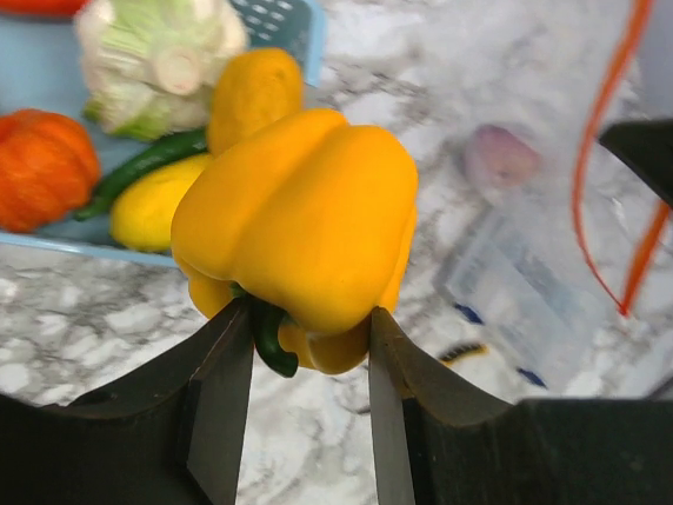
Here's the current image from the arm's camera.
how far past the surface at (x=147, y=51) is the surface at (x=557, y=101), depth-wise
292 mm

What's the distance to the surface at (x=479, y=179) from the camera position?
500 mm

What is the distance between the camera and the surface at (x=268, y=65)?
295 mm

